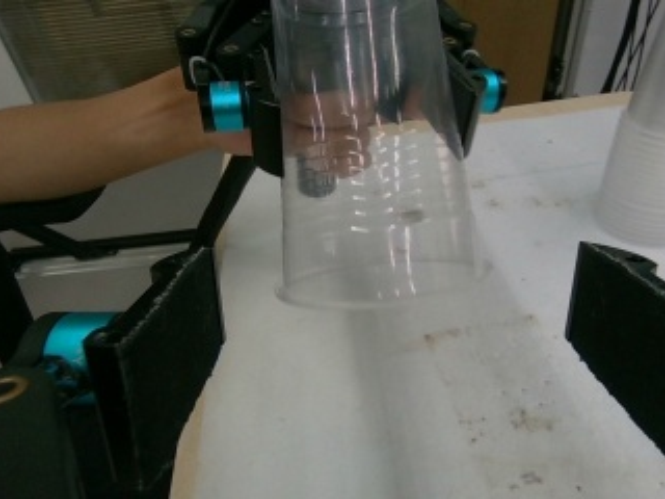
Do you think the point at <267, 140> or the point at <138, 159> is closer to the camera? the point at <267, 140>
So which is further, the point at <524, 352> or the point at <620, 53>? the point at <620, 53>
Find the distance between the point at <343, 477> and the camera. around 22.3 cm
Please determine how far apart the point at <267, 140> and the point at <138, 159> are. around 26.6 cm
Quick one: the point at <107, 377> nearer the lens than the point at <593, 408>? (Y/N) Y
